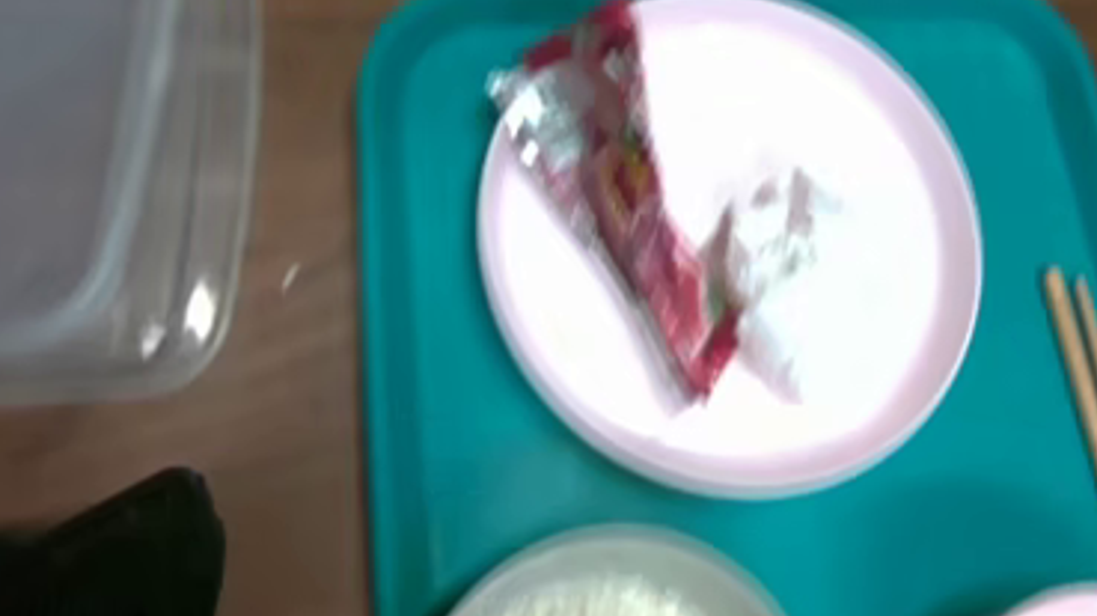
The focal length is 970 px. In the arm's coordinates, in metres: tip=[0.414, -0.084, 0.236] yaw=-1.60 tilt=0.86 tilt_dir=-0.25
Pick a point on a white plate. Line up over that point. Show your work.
White plate: pixel (774, 90)
Going straight down, the gripper lands at: (485, 546)
Offset right in the picture ≈ 0.099 m
Offset up in the picture ≈ 0.169 m
Picture right, in the arm's axes = (cos(yaw), sin(yaw)) = (cos(-1.60), sin(-1.60)) = (-0.029, -1.000)
Picture up, in the arm's axes = (-sin(yaw), cos(yaw)) = (1.000, -0.029)
Move = offset right × picture right + offset up × picture up = 0.099 × (-0.029, -1.000) + 0.169 × (1.000, -0.029) = (0.166, -0.104) m
Goal = tip + move = (0.414, -0.084) + (0.166, -0.104) = (0.580, -0.188) m
Length of the move = √(0.166² + (-0.104)²) = 0.196 m
Lined up before moving (within 0.02 m)? 0.196 ≥ 0.02, so no
